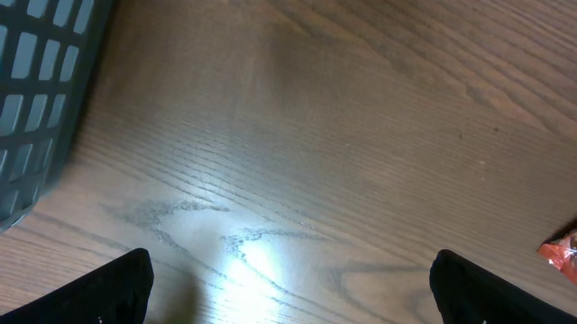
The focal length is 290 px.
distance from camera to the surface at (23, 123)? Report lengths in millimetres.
185 millimetres
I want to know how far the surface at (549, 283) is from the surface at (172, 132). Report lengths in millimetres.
444 millimetres
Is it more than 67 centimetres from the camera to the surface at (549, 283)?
No
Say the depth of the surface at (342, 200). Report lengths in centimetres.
29.8 centimetres
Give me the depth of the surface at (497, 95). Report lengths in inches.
11.3 inches
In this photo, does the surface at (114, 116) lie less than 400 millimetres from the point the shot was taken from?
Yes
